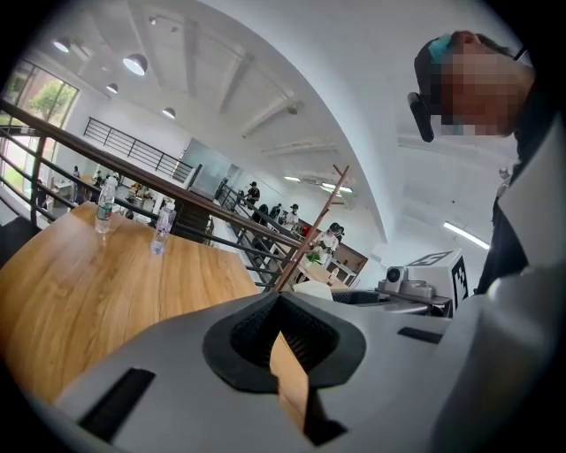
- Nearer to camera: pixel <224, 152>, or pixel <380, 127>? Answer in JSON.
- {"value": "pixel <380, 127>"}
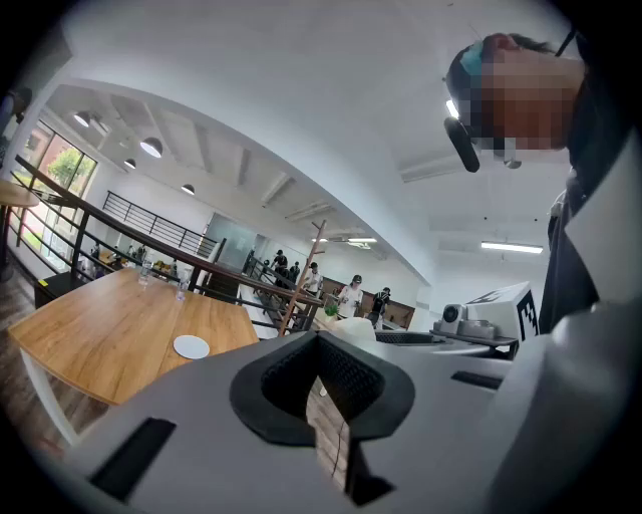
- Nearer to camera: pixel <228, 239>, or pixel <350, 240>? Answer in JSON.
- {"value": "pixel <350, 240>"}
